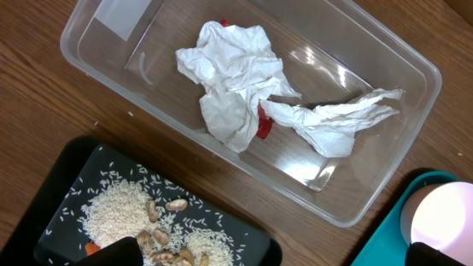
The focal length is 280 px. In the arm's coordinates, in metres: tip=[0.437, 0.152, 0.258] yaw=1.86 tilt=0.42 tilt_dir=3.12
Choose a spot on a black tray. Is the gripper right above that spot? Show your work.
Black tray: at (49, 235)
Spot straight below the gripper: (246, 172)
Gap right in the image ≈ -0.234 m
Gap up in the image ≈ -0.078 m
Image right, in the arm's axes = (cos(yaw), sin(yaw)) = (cos(1.86), sin(1.86)) = (-0.285, 0.958)
Image up, in the arm's axes = (-sin(yaw), cos(yaw)) = (-0.958, -0.285)
Move = gap right × image right + gap up × image up = -0.234 × (-0.285, 0.958) + (-0.078) × (-0.958, -0.285) = (0.141, -0.202) m
New position = tip + move = (0.437, 0.152) + (0.141, -0.202) = (0.578, -0.050) m
Length of the move = √(0.141² + (-0.202)²) = 0.246 m
Lined up (within 0.02 m)? 0.246 ≥ 0.02, so no
